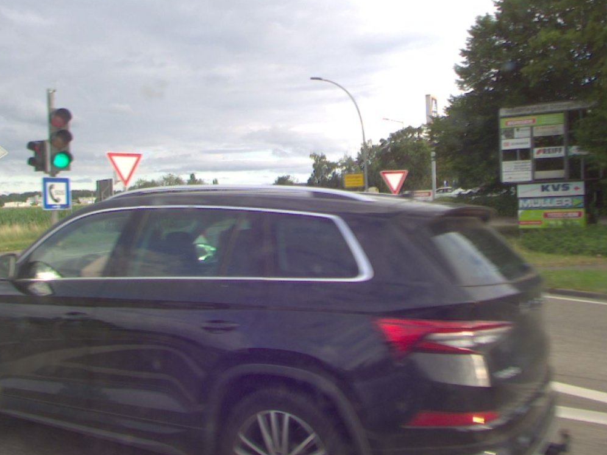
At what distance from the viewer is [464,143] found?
26455 mm

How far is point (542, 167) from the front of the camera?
26.3 metres

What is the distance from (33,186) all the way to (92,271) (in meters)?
8.60

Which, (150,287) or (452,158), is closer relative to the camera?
(150,287)

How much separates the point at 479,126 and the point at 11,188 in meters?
19.5

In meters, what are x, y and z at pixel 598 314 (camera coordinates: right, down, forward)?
(4.45, 1.26, 9.09)

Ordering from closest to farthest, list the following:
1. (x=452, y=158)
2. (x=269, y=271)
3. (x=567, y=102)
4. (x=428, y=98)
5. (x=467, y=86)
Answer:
(x=269, y=271), (x=567, y=102), (x=467, y=86), (x=452, y=158), (x=428, y=98)

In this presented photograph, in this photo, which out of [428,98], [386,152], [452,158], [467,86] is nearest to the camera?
[467,86]

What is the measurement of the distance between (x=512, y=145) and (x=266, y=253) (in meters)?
24.0

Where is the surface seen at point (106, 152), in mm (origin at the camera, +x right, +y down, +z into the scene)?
(-4145, -1512, 12490)

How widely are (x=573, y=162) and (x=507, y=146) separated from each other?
106 inches

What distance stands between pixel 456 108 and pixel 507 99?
3.21 metres

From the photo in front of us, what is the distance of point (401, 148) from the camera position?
53.1 m

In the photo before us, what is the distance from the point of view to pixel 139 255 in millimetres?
3313

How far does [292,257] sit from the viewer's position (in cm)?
292

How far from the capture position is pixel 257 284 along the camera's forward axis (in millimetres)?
2949

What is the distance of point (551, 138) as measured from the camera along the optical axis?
1004 inches

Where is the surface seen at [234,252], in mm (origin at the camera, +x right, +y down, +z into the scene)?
(-340, 117, 2946)

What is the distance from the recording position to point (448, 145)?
86.0ft

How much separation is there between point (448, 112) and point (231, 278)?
984 inches

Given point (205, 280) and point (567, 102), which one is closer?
point (205, 280)

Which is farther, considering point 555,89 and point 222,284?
point 555,89

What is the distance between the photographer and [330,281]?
270 cm
